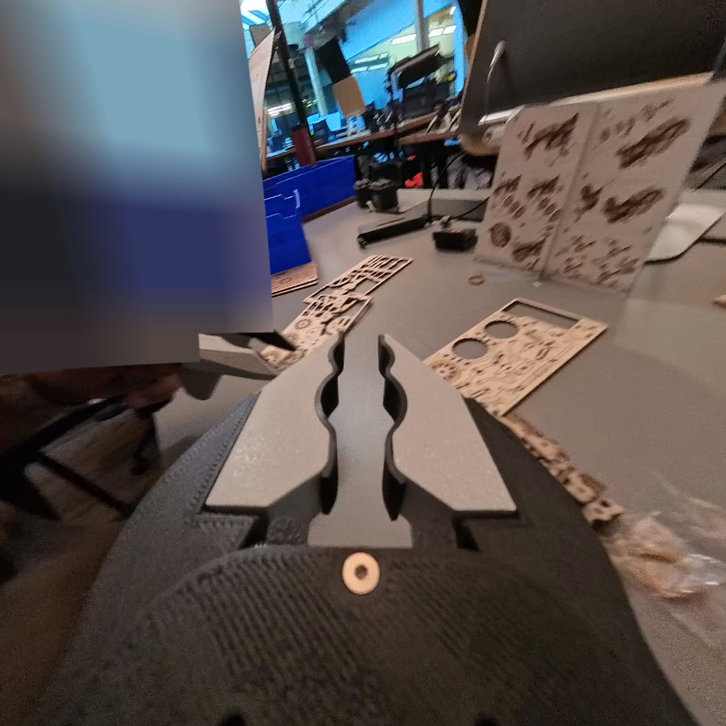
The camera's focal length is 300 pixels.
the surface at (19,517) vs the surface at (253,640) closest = the surface at (253,640)
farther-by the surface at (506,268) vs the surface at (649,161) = 11.3cm
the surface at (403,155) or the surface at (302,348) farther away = the surface at (403,155)
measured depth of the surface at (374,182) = 79.7cm
